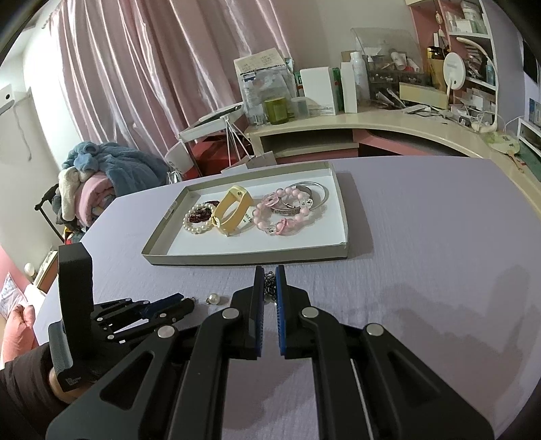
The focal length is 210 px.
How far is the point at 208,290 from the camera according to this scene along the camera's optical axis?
0.783ft

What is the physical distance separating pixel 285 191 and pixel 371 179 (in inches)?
5.84

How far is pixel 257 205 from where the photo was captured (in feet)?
1.127

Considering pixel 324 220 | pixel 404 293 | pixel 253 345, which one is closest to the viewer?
pixel 253 345

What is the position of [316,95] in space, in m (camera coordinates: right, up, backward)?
(0.168, 0.453, -0.653)

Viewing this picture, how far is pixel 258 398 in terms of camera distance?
0.134m

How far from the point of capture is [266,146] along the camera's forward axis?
73.0cm

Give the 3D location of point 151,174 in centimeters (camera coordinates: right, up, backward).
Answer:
(-72.0, 27.4, -110.4)

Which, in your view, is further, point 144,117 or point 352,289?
point 144,117

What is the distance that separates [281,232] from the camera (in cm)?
27.2

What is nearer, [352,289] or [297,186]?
[352,289]

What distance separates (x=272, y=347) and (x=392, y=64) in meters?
1.087

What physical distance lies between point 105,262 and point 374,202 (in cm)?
52.7

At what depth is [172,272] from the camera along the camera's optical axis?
27.6 cm

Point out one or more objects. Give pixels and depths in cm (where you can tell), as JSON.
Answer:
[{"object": "dangling chain necklace", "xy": [269, 284]}, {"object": "cluttered desk", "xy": [372, 118], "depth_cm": 59.8}, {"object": "loose pearl earring", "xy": [213, 298], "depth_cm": 21.9}]

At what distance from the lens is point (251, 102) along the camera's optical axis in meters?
0.672

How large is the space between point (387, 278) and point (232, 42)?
1.159m
